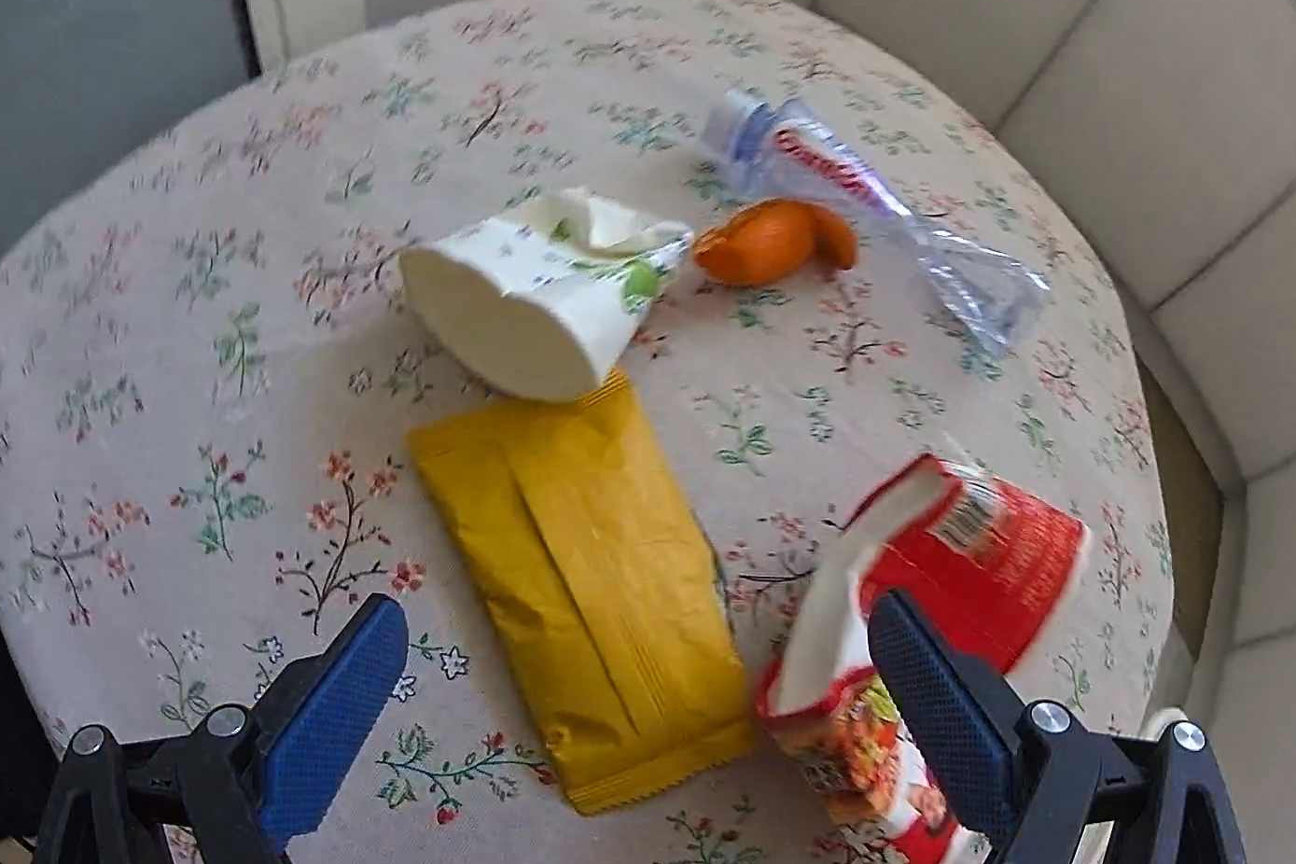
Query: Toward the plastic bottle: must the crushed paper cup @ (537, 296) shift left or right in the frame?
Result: right
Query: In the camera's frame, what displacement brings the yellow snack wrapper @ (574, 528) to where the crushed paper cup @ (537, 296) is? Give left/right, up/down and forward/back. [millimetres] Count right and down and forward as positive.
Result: -9, -65, -11
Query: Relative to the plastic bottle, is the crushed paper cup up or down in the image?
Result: down
